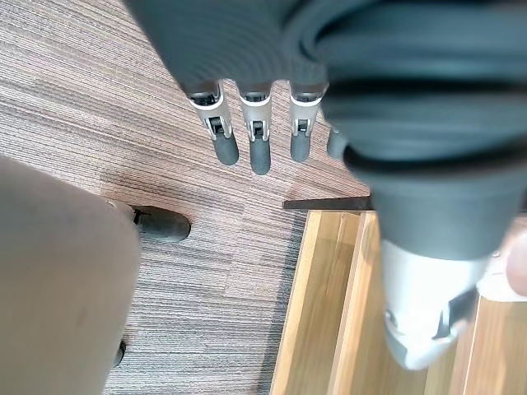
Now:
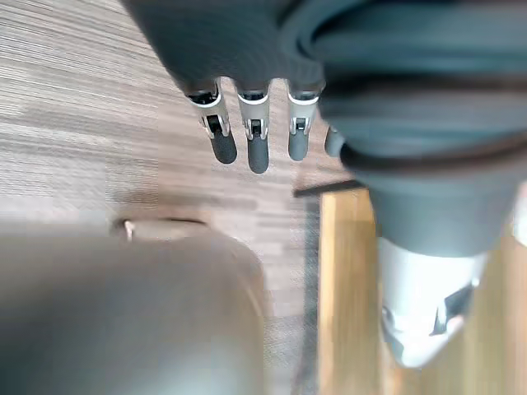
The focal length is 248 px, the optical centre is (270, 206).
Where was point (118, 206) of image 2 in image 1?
[104, 186]
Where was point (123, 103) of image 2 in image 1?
[130, 90]
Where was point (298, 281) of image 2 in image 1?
[270, 293]
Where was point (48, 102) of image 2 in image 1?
[60, 78]
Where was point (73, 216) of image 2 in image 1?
hidden
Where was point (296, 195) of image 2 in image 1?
[285, 207]
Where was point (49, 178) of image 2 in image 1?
[45, 148]
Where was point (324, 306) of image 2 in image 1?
[289, 323]
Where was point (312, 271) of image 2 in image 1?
[287, 284]
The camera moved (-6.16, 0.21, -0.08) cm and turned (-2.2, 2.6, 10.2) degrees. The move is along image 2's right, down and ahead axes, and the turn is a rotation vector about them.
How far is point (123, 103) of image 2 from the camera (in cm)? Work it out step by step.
Match in image 1: (130, 90)
Lens distortion: small
Corrected for the turn = (130, 90) rotated by (2.2, -2.6, -10.2) degrees = (92, 104)
Shift in x = 92 - 123 = -31 px
Pixels from centre = 92 - 270 = -178 px
Depth = (focal length * move right - pixels from centre * move ahead) / shift = (248 * (-6.16) - (-178) * (-0.08)) / (-31) = (-1527.68 - 14.24) / (-31) = -1541.92 / (-31) = 49.7 cm
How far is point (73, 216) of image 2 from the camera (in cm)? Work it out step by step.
Match in image 1: hidden, so can't triangulate
Depth ~ 44.7 cm
